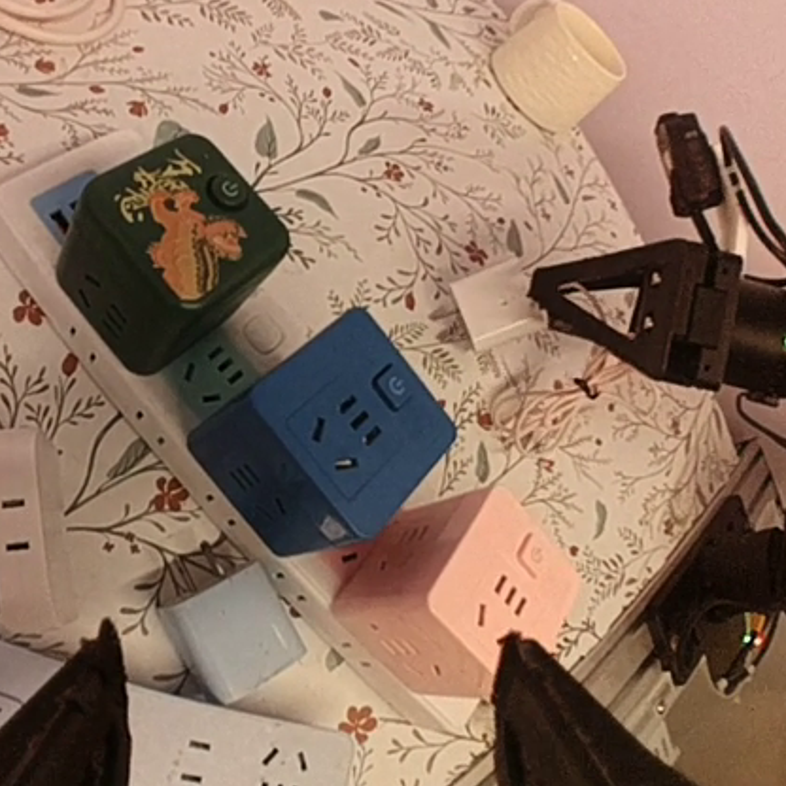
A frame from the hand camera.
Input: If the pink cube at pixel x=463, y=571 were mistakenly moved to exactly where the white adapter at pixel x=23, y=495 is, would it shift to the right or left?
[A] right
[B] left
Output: B
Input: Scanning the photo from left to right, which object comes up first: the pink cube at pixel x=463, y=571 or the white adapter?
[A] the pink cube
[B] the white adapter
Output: B
